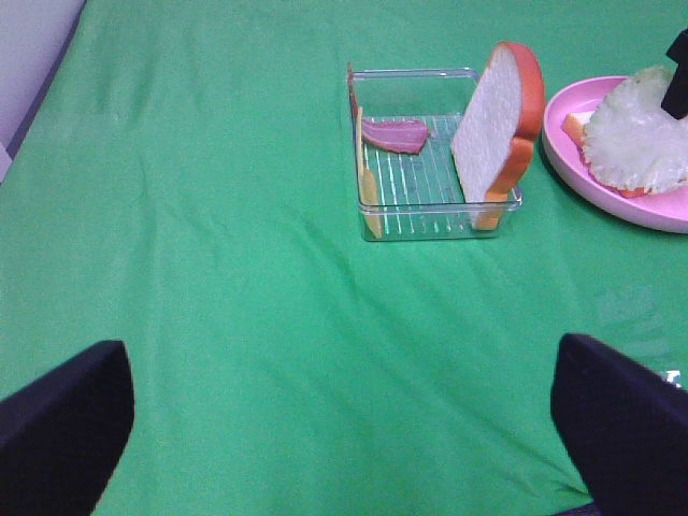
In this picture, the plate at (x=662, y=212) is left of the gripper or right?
right
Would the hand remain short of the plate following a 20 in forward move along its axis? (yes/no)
no
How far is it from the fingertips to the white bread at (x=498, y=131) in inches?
13.5 in
